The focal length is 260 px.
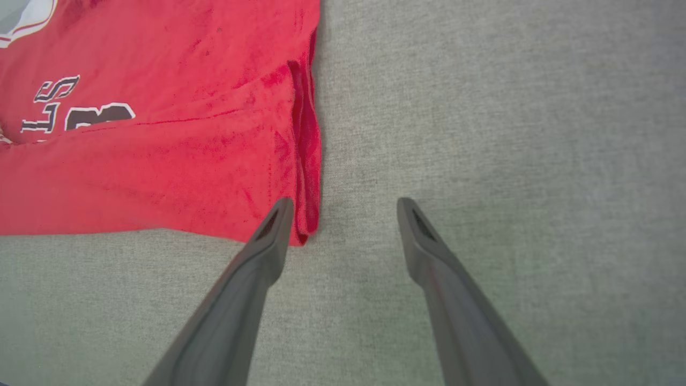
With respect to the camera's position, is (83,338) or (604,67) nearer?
(604,67)

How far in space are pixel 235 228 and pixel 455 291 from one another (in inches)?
4.83

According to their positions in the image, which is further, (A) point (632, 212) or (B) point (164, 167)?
(B) point (164, 167)

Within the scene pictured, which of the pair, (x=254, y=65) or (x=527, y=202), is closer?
(x=527, y=202)

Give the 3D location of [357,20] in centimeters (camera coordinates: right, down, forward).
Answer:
(0.9, -9.8, 15.1)

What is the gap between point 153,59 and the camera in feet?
0.633

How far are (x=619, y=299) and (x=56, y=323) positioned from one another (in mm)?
352

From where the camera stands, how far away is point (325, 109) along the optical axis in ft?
0.478

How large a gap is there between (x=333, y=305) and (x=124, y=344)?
151mm

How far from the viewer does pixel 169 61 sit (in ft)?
0.611

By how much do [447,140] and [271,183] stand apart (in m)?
0.094

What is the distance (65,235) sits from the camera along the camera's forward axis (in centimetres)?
19.0

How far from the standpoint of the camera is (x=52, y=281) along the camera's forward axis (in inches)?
7.51

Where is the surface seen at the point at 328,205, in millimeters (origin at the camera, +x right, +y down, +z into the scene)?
(-7, 8, 137)

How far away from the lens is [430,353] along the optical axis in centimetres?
11.9

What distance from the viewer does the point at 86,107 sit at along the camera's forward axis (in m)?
0.204

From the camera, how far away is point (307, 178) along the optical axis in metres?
0.139
